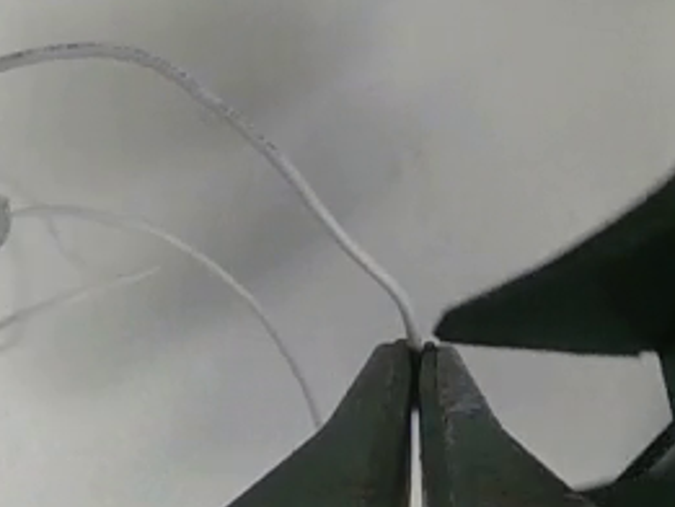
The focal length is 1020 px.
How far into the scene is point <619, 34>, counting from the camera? 53.2cm
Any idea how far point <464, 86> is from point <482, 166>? 3.8cm
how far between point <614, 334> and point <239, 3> 16.8cm
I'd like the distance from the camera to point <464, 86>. 44.1cm
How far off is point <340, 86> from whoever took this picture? 38.7cm
